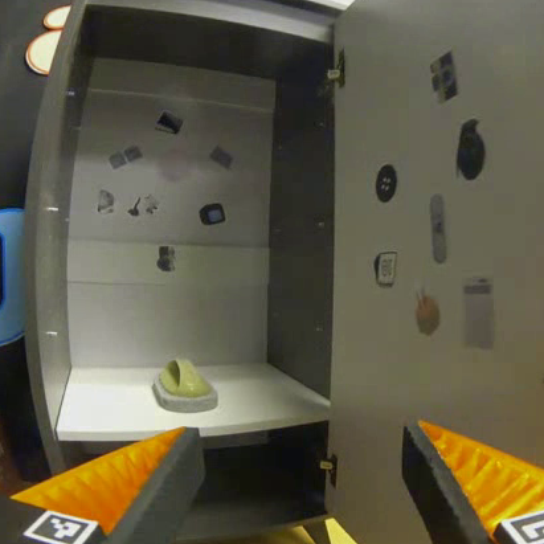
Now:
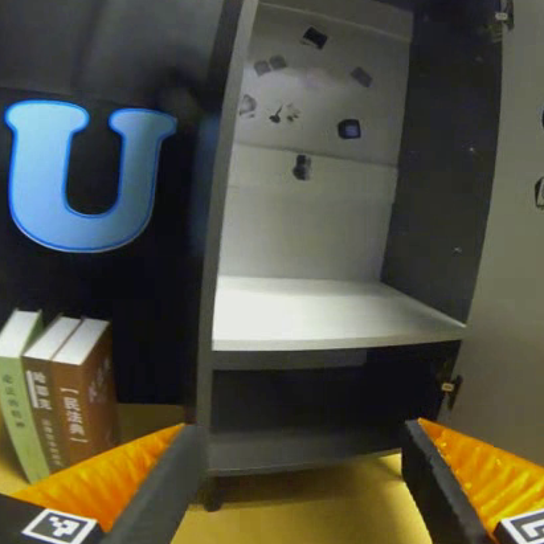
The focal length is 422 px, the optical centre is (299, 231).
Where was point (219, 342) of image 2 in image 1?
[61, 442]
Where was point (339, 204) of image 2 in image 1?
[210, 291]
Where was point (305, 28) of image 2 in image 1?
[158, 113]
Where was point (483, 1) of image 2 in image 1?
[323, 60]
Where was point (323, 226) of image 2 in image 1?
[195, 315]
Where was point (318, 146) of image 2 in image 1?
[180, 235]
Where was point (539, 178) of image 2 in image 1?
[377, 253]
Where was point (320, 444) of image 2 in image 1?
[198, 534]
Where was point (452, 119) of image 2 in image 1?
[304, 193]
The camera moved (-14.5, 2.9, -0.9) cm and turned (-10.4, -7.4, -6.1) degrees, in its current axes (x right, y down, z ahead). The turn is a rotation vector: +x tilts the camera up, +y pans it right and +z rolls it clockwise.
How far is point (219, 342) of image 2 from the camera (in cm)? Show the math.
Same point in image 1: (61, 442)
Lens distortion: too large to triangulate
Depth ≈ 43.1 cm
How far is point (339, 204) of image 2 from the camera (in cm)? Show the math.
Same point in image 1: (210, 291)
Lens distortion: too large to triangulate
Depth ≈ 79.6 cm
